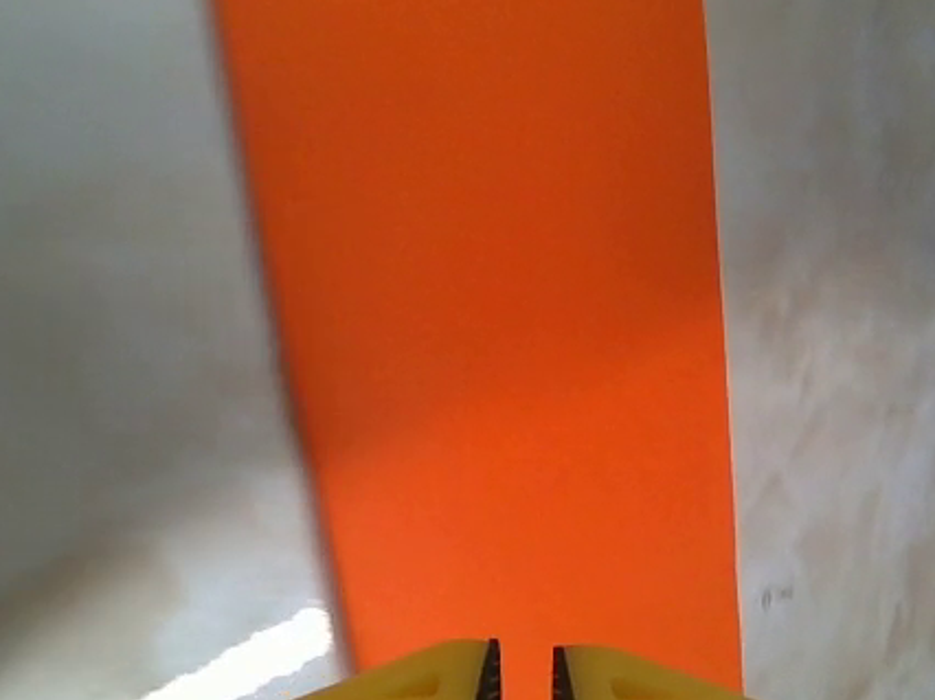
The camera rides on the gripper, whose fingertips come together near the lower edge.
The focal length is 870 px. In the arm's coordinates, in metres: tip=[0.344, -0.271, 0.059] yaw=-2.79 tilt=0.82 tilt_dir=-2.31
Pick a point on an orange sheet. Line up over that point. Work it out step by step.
Orange sheet: pixel (459, 16)
Spot straight below the gripper: (322, 581)
Error right in the picture ≈ 0.024 m
Error up in the picture ≈ 0.083 m
Picture right, in the arm's axes = (cos(yaw), sin(yaw)) = (cos(-2.79), sin(-2.79)) = (-0.939, -0.344)
Picture up, in the arm's axes = (-sin(yaw), cos(yaw)) = (0.344, -0.939)
Move = error right × picture right + error up × picture up = 0.024 × (-0.939, -0.344) + 0.083 × (0.344, -0.939) = (0.006, -0.086) m
Target = tip + move = (0.344, -0.271) + (0.006, -0.086) = (0.350, -0.357) m
Distance to move = √(0.006² + (-0.086)²) = 0.086 m
Lined up before moving (within 0.02 m)? 0.086 ≥ 0.02, so no
